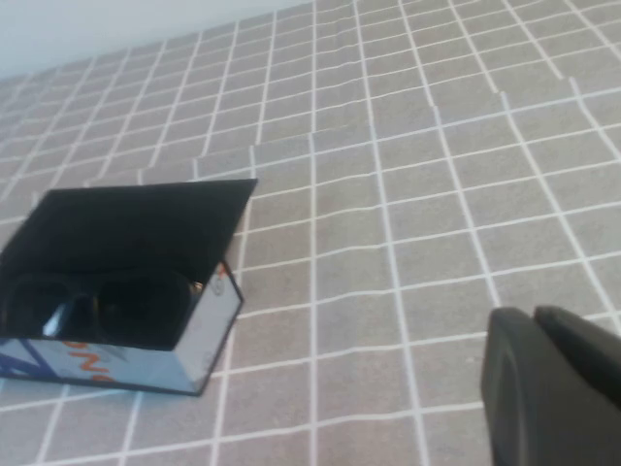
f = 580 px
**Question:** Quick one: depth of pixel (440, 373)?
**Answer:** Around 11.1 inches.

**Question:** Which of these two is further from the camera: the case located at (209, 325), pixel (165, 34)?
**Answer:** Pixel (165, 34).

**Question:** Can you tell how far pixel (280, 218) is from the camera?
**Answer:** Around 16.2 inches.

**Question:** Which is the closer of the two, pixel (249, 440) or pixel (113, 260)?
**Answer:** Pixel (249, 440).

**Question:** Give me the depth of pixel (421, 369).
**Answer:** Around 11.3 inches.

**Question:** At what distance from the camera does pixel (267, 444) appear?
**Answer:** Around 10.9 inches.

